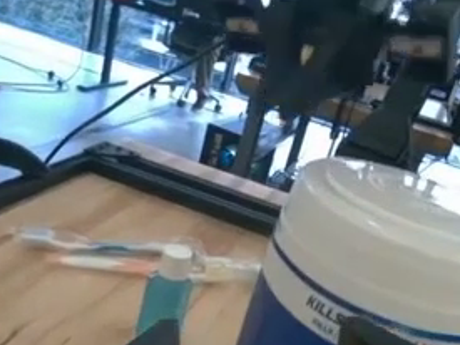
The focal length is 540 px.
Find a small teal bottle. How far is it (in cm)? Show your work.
Pixel: (166, 300)
Endpoints: (145, 286), (189, 296)
Span in the image = sqrt((189 - 145)^2 + (296 - 286)^2) = 45 px
Real span: about 3.4 cm
Depth = focal length * real span / span in the image = 540 * 3.4 / 45 = 40.8 cm
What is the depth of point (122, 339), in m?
0.444
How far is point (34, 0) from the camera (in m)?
4.911
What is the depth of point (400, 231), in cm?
19.7
